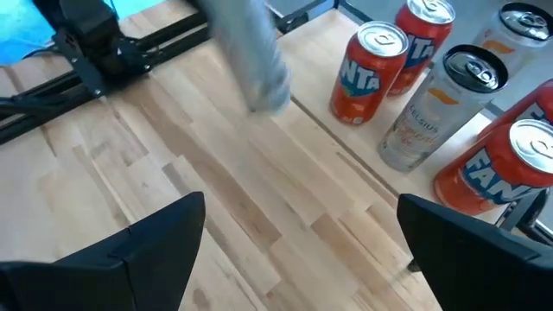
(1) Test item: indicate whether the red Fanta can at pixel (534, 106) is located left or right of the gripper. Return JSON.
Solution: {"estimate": "right"}
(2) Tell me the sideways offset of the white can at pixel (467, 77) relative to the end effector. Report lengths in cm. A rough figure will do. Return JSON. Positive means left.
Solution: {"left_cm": -15}
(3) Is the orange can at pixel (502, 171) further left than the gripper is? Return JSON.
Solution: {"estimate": false}
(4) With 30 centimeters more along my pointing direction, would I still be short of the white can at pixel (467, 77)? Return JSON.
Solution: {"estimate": false}
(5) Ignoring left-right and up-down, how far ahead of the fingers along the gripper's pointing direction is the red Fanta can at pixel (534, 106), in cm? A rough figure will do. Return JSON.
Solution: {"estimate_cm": 20}
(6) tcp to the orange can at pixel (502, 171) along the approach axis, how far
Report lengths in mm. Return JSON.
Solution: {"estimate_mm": 132}
